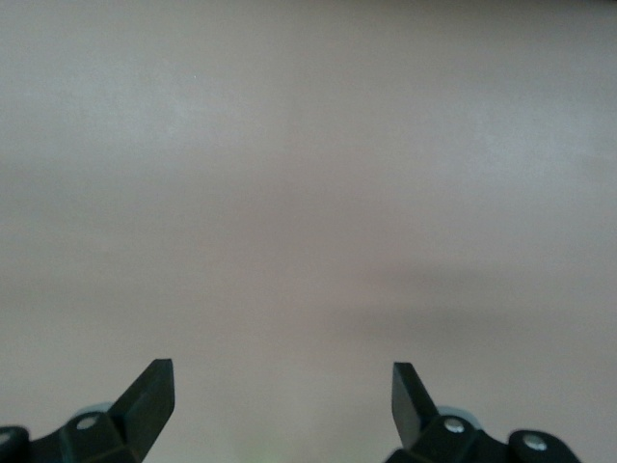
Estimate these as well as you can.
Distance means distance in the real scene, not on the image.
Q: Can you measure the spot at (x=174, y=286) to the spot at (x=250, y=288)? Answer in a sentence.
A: The 3D distance between the spot at (x=174, y=286) and the spot at (x=250, y=288) comes to 12.2 cm.
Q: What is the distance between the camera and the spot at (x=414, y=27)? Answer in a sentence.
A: The distance from the camera to the spot at (x=414, y=27) is 55.3 cm.
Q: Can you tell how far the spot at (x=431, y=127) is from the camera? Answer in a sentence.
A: The estimated depth of the spot at (x=431, y=127) from the camera is 57.9 cm.
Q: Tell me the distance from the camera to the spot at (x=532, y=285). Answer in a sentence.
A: Looking through the camera, the spot at (x=532, y=285) is about 63.0 cm away.
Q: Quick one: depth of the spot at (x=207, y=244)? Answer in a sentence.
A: The spot at (x=207, y=244) appears at a camera distance of 59.7 cm.
